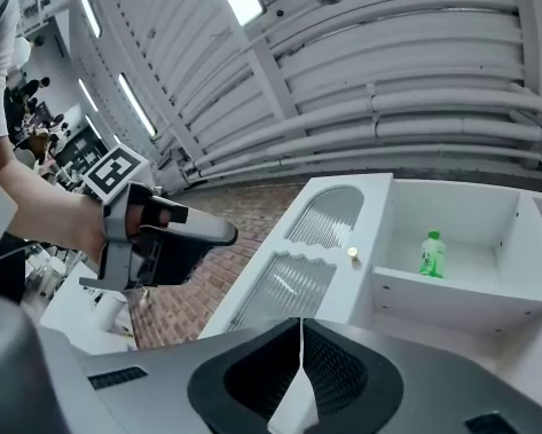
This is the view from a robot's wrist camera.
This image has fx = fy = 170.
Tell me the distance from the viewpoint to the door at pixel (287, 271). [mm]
Close to 381 mm.

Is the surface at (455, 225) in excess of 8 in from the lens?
Yes

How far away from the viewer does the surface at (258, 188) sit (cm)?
The depth is 172.3 cm.

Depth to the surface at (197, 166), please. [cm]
I'd estimate 248.8 cm.

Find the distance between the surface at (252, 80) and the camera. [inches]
It's about 58.7 in away.

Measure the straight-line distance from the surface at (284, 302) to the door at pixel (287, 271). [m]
That's roughly 0.074 m.

